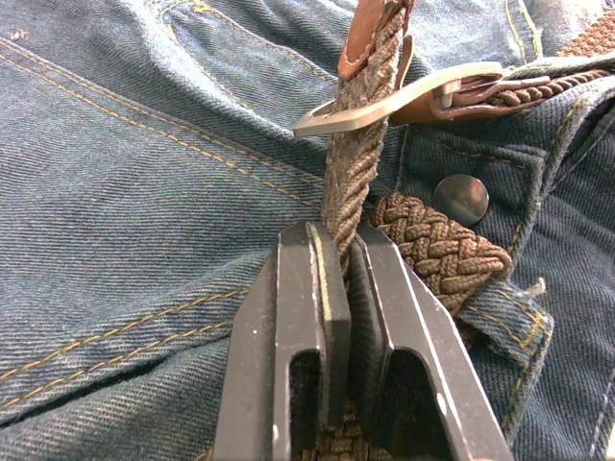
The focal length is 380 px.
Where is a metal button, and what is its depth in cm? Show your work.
Location: (459, 196)
Edges: (438, 185), (485, 210)
Size in the image = sqrt((485 - 438)**2 + (210 - 185)**2) = 53 px
Actual size ~ 1.4 cm
Depth = focal length * actual size / size in the image = 380 * 1.4 / 53 = 10.0 cm
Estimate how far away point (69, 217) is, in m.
0.103
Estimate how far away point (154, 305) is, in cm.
8.9
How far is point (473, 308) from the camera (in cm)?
8.1
